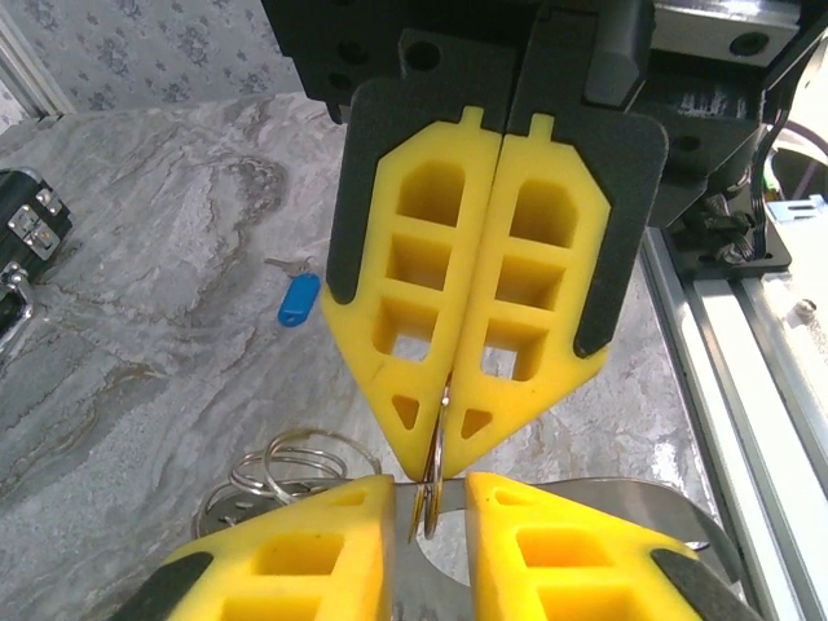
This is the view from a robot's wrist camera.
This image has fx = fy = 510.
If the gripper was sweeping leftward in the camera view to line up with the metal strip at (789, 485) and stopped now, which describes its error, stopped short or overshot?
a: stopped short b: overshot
b
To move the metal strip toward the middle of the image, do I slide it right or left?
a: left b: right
a
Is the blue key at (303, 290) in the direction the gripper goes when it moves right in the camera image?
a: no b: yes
a
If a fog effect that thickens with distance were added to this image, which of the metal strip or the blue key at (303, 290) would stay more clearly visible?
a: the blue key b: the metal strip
b
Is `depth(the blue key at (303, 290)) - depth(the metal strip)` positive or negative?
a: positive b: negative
a
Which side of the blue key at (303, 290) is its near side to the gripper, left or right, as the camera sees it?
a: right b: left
a
